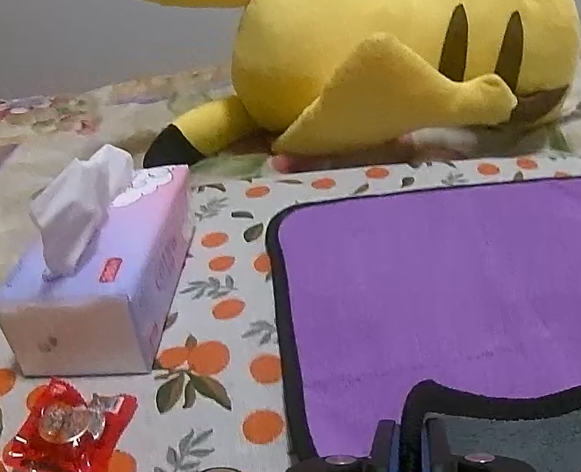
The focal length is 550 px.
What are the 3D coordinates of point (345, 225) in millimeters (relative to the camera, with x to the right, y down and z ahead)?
(40, -8, 407)

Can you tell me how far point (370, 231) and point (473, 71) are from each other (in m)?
0.253

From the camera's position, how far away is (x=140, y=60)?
62.18 inches

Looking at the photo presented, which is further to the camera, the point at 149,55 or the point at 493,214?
the point at 149,55

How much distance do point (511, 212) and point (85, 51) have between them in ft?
4.952

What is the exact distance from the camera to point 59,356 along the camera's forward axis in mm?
294

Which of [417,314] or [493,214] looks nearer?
[417,314]

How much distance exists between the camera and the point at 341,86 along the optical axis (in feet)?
1.543

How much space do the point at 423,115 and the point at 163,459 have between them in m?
0.379

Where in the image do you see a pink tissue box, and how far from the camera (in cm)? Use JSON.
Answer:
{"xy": [98, 289], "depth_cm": 27.8}

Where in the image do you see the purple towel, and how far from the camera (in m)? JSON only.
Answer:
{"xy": [483, 274], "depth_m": 0.339}

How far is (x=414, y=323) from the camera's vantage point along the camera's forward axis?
30.7cm

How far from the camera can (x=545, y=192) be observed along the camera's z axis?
0.426 meters

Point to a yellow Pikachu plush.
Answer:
[394, 38]

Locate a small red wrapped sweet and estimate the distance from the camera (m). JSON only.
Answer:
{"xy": [68, 437], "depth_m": 0.246}

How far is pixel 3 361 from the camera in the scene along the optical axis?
1.040 ft

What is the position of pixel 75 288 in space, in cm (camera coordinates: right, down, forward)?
(-11.7, 2.4, 28.0)

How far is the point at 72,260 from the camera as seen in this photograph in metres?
0.286

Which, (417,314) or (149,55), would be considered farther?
(149,55)

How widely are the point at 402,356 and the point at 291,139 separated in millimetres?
307

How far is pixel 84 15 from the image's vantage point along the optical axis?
1.490m
